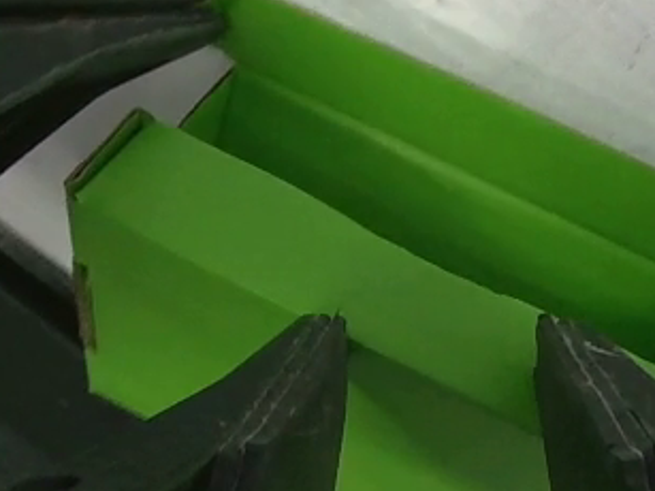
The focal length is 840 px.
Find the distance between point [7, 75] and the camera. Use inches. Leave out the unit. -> 5.4
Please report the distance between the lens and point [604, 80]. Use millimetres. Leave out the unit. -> 176
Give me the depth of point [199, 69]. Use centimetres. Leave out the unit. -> 20.6
